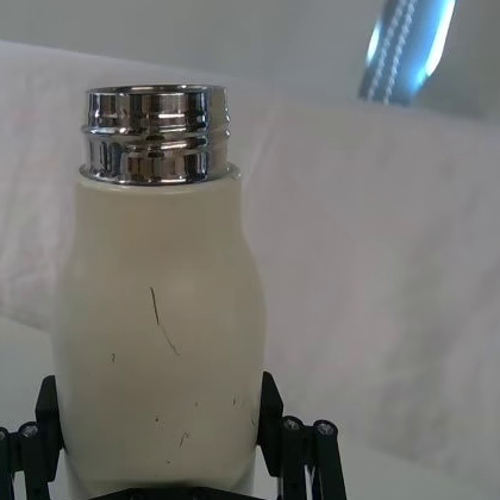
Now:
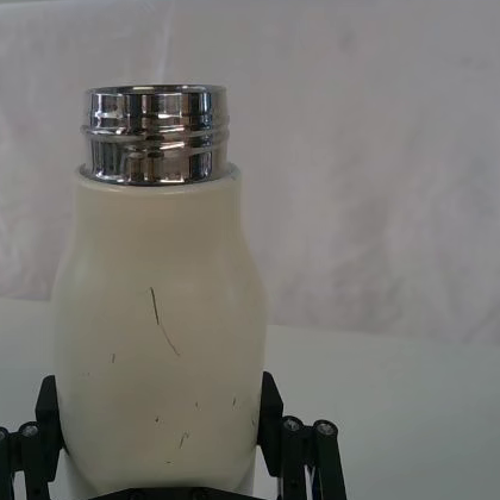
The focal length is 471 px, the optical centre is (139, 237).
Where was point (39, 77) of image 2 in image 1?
hidden
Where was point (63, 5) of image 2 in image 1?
[175, 72]
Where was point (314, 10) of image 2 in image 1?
[421, 130]
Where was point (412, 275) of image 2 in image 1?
[467, 407]
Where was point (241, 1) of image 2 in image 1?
[349, 106]
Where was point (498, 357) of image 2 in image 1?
out of view
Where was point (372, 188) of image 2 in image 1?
[443, 311]
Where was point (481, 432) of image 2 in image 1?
out of view
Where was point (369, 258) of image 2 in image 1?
[425, 380]
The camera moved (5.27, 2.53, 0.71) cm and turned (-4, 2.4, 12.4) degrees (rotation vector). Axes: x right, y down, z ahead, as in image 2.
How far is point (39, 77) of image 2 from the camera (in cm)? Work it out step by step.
Match in image 1: hidden, so can't triangulate
Depth ≈ 49.4 cm
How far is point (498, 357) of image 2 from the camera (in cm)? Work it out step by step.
Match in image 1: out of view, so can't triangulate
Depth ≈ 39.5 cm
